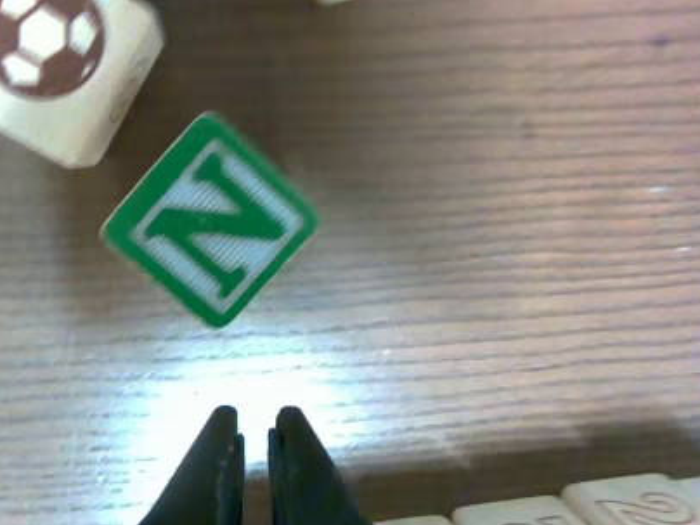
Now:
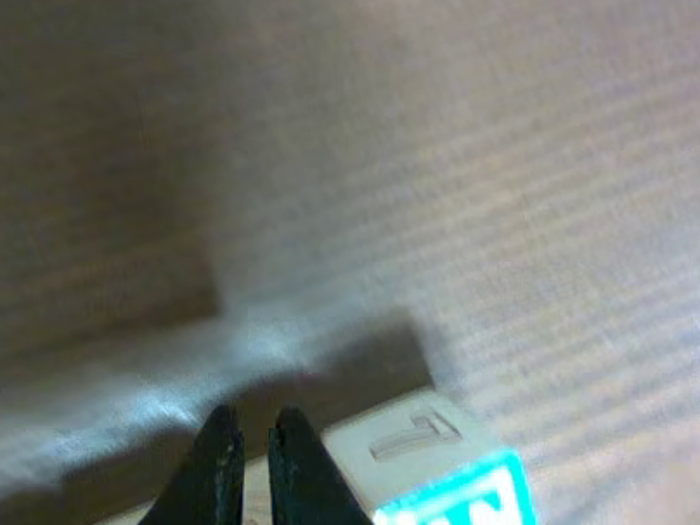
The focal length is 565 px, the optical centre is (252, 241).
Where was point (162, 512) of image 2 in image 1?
on the gripper
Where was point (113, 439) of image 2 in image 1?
[511, 438]
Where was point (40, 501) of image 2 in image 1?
[444, 471]
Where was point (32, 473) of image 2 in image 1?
[447, 448]
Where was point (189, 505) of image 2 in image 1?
on the gripper
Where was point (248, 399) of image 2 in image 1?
[614, 436]
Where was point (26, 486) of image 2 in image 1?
[440, 456]
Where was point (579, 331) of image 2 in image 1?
out of view
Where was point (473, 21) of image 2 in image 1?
out of view
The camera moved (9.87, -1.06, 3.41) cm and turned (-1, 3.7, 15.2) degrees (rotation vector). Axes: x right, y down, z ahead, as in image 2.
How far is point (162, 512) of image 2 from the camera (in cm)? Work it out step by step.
Match in image 1: it moves with the camera, so can't triangulate
Depth by eye ≈ 6.1 cm
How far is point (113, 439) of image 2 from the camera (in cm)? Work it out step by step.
Match in image 1: (511, 438)
Lens distortion: small
With the camera's turn undone = (511, 438) rotated by (1, -3.7, -15.2) degrees = (507, 354)
Disparity in x = 507 - 113 = 394 px
Pixels from centre = 507 - 252 = 255 px
Depth = (focal length * move right - pixels from centre * move ahead) / disparity = (565 * 9.87 - 255 * 3.41) / 394 = (5576.55 - 869.55) / 394 = 4707 / 394 = 11.9 cm
